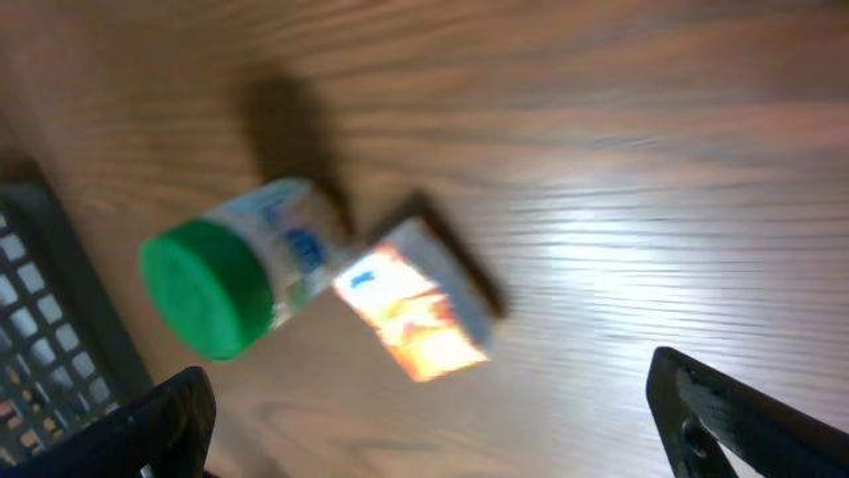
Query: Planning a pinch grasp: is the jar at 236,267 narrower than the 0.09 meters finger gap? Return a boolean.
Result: true
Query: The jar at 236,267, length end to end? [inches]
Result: approximately 4.0 inches
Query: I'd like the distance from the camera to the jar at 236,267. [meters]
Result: approximately 0.184 meters
